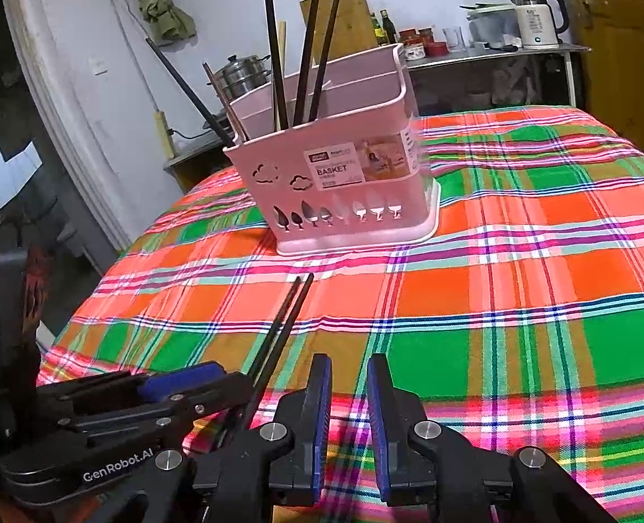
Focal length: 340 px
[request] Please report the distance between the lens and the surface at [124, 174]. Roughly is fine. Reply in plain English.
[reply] Roughly 1238 mm.
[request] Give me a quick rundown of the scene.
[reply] A utensil holder with dark chopsticks standing in it sits on a table covered with a bright plaid cloth, and more chopsticks are near the robot grippers in front of it. Black gripper jaws come in from the bottom, with another robot arm at the left. Behind the table there's a pot and a shelf with bottles, containers and a kettle.
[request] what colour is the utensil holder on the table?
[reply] Light pink
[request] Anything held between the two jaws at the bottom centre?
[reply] No, those jaws are open with nothing between them.
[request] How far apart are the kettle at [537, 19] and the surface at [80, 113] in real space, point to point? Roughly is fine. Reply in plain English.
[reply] About 1743 mm.
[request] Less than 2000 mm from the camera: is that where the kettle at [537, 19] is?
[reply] yes
